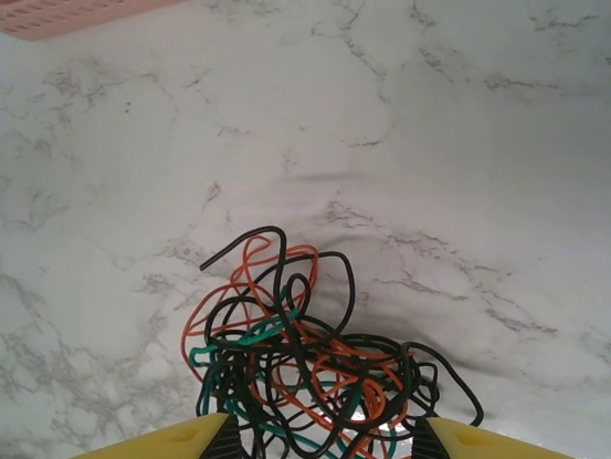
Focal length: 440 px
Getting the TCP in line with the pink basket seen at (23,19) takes 21 cm to the left and 10 cm up.
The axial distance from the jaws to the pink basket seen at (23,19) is 27 cm.
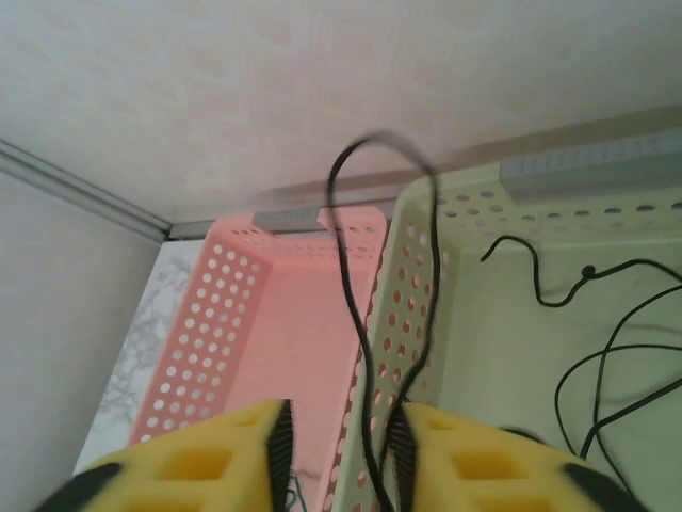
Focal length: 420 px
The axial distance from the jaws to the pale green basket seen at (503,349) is 15 cm.
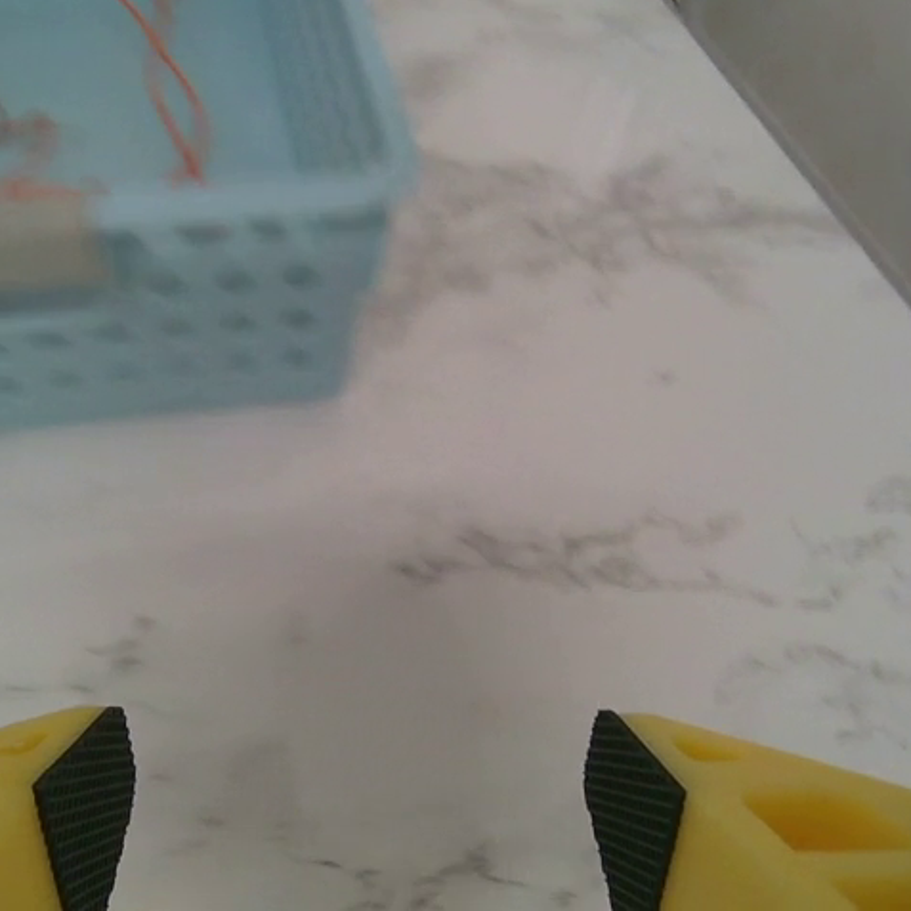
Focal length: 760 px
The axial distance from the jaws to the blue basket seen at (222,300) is 10 cm.
